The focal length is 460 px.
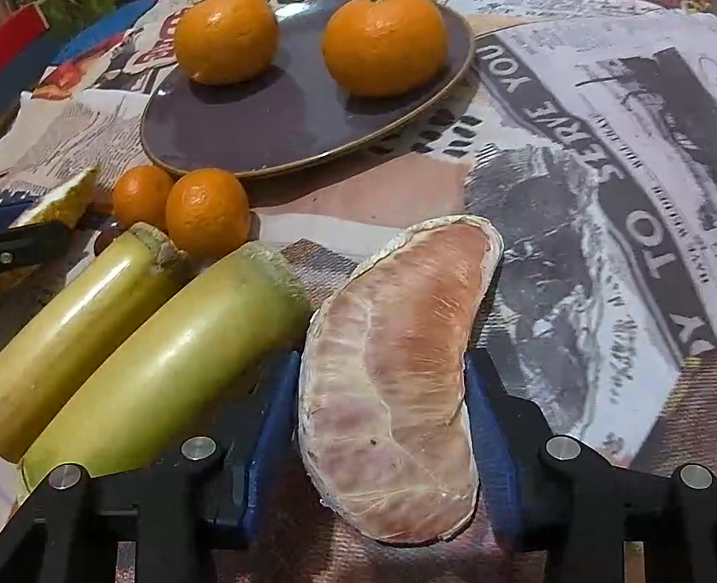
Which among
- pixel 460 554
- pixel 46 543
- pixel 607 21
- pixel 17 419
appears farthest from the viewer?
pixel 607 21

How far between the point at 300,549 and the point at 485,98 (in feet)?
0.67

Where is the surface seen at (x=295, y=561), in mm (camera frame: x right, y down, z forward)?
(-16, 70, 103)

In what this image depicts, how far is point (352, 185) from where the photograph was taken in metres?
0.18

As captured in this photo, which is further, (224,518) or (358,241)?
(358,241)

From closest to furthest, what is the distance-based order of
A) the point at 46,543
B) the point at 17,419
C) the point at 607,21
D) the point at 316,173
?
the point at 46,543
the point at 17,419
the point at 316,173
the point at 607,21

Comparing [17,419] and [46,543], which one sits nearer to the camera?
[46,543]

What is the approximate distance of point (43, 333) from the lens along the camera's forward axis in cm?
13.4

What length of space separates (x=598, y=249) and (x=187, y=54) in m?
0.24

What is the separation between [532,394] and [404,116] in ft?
0.39

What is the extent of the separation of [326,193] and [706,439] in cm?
16.9

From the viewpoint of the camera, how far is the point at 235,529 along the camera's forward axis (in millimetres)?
66

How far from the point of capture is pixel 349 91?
20.7cm

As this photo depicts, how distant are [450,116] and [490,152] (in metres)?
0.04

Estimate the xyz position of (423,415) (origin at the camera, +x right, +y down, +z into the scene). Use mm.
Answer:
(15, 30, 108)

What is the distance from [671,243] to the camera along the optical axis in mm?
141

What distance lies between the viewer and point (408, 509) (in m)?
0.10

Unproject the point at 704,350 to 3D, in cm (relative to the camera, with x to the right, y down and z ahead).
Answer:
(11.7, 2.3, 12.3)

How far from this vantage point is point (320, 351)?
0.386 ft

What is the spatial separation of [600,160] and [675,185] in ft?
0.12

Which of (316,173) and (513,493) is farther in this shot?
(316,173)

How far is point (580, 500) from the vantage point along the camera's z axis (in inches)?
2.50

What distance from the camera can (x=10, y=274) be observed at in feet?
0.55
